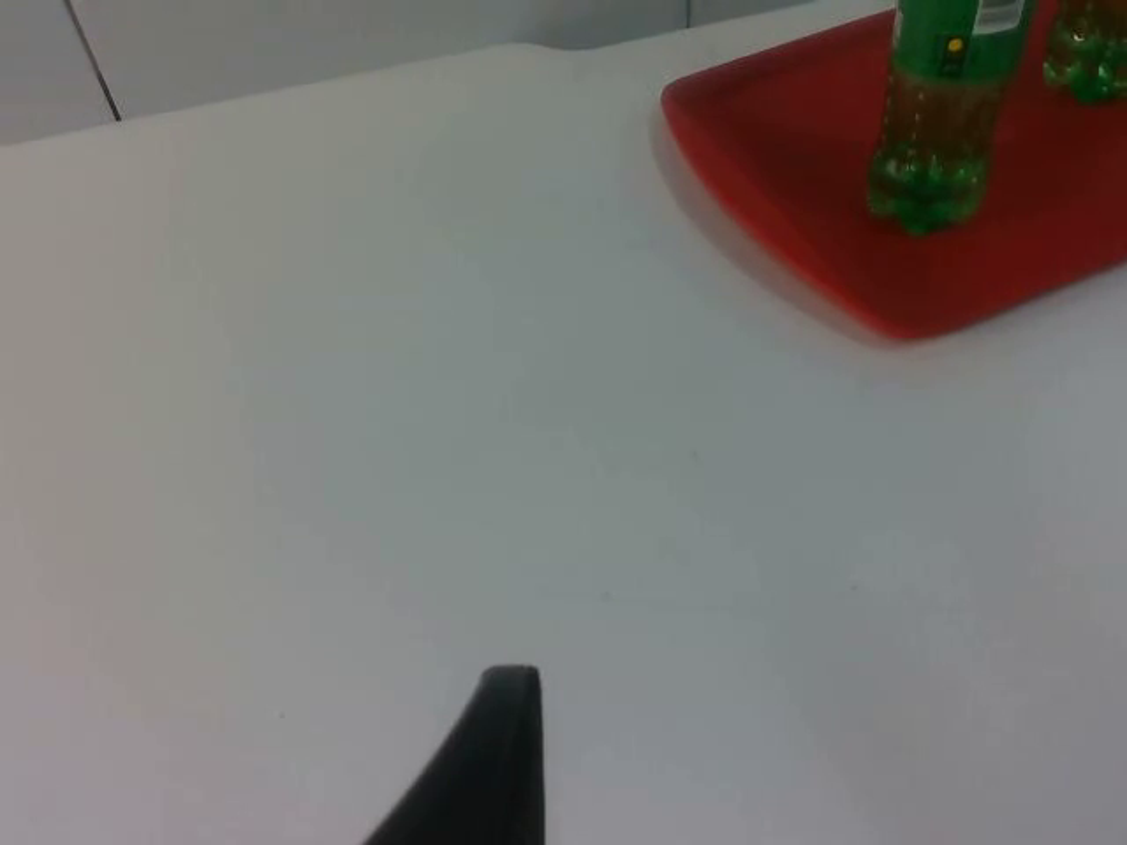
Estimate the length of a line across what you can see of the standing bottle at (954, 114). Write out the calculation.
Actual size ≈ 5.3 cm
Opposite edges: (885, 103), (995, 121)
Apparent size = √((995 − 885)² + (121 − 103)²) = 111 px
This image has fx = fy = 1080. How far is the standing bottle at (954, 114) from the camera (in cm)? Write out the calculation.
Distance = focal length × actual size ÷ apparent size = 1080 × 5.3 ÷ 111 = 51.6 cm
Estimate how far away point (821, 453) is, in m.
0.50
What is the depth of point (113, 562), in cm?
47.7
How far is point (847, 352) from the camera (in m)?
0.54
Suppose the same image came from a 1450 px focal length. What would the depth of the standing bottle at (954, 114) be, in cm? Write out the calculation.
Distance = focal length × actual size ÷ apparent size = 1450 × 5.3 ÷ 111 = 69.2 cm
